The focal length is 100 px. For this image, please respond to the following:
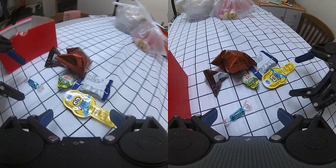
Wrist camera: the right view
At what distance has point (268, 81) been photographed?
0.769 ft

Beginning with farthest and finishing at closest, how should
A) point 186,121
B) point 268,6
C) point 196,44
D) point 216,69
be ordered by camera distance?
point 268,6, point 196,44, point 216,69, point 186,121

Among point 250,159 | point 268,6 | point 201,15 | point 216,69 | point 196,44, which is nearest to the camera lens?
point 250,159

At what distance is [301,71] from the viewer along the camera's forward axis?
272 millimetres

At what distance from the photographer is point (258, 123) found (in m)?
0.193

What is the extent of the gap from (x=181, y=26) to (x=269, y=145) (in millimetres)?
681

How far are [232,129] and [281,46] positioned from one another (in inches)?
12.26

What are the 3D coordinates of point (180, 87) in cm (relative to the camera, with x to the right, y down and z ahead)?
(-15.8, 0.7, 17.1)

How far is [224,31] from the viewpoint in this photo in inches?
13.69

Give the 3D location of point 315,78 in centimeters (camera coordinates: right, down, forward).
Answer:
(20.8, -2.0, 26.7)

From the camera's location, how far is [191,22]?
1.367ft

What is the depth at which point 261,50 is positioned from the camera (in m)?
0.286

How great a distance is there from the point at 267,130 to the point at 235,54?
0.177 m

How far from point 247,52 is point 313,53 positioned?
19.3 cm

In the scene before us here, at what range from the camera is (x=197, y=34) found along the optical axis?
0.341 metres

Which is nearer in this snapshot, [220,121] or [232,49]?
[220,121]

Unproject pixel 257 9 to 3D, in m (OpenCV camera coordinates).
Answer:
(0.047, -0.509, 0.519)

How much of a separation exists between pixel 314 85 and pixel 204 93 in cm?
30.9

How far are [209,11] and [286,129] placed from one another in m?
0.635

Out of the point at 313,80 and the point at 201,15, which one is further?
the point at 201,15

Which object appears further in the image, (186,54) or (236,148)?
(186,54)

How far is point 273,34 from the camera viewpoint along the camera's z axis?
361 mm

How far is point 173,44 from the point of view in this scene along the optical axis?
308 mm
